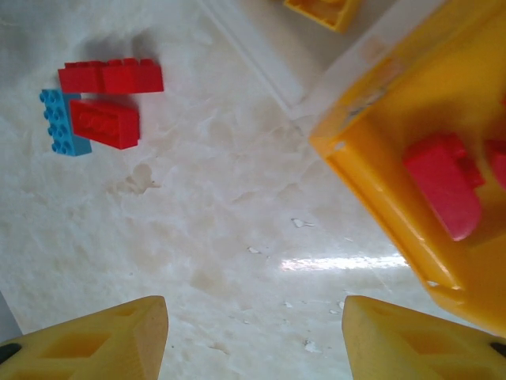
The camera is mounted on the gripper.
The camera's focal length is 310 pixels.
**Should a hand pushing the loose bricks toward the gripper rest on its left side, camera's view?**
yes

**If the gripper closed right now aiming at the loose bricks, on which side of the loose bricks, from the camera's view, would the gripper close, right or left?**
right

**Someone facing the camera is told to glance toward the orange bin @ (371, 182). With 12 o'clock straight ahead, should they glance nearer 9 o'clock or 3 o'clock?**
9 o'clock

